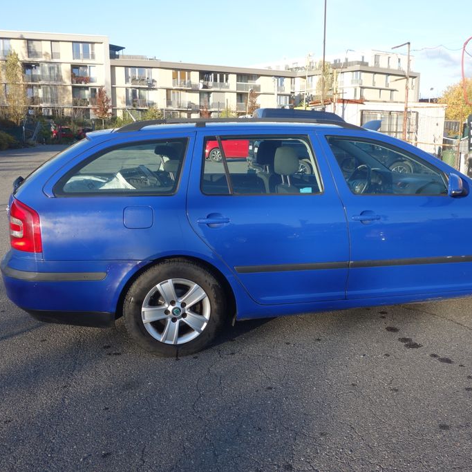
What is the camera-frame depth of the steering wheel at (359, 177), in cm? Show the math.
Edge pixels: (360, 164), (360, 194)
Real size parallel to the image plane ~ 25.5 cm
Size in pixels = 194 - 164 = 30 px
Focal length ~ 550 px
Distance from the camera = focal length * real size / size in pixels = 550 * 25.5 / 30 = 467.5 cm
